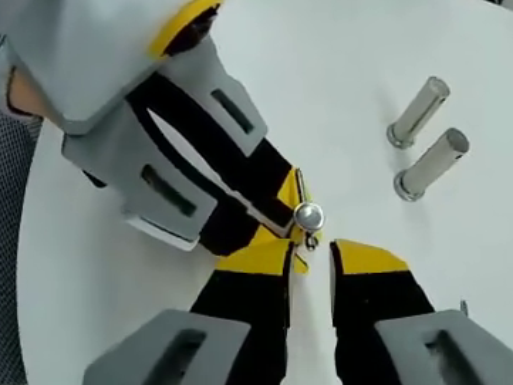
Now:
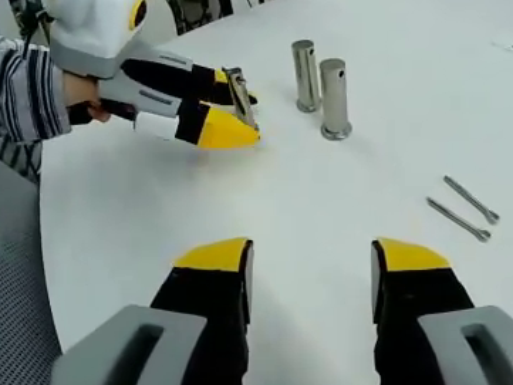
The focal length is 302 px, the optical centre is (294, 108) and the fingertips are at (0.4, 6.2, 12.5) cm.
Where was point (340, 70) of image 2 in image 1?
[460, 153]
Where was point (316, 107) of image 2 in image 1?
[404, 146]
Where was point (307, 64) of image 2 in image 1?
[430, 106]
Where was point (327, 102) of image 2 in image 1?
[424, 162]
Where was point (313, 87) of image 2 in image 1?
[418, 128]
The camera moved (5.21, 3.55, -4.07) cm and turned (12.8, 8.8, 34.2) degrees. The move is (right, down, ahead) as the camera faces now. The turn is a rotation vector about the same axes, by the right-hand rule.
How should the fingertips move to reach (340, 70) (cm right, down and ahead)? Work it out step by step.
Match in image 1: (460, 153)
Lens distortion: too large to triangulate
Estimated depth: about 21.5 cm
Right of the camera = (x - centre x) * depth / focal length = (340 - 294) * 21.5 / 302 = 3.3 cm
Down from the camera = (y - centre y) * depth / focal length = (70 - 108) * 21.5 / 302 = -2.7 cm
From the fingertips = (right, down, depth) - fingertips = (3.3, -2.7, 21.5) - (0.4, 6.2, 12.5) = (2.9, -8.9, 9.0) cm
Is that point where the fingertips would close? no
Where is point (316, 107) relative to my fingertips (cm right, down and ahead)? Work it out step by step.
Match in image 1: (404, 146)
Lens distortion: too large to triangulate
Estimated depth: about 28.2 cm
Right of the camera = (x - centre x) * depth / focal length = (316 - 294) * 28.2 / 302 = 2.1 cm
Down from the camera = (y - centre y) * depth / focal length = (107 - 108) * 28.2 / 302 = -0.1 cm
From the fingertips = (right, down, depth) - fingertips = (2.1, -0.1, 28.2) - (0.4, 6.2, 12.5) = (1.7, -6.3, 15.7) cm
Is that point where the fingertips would close? no
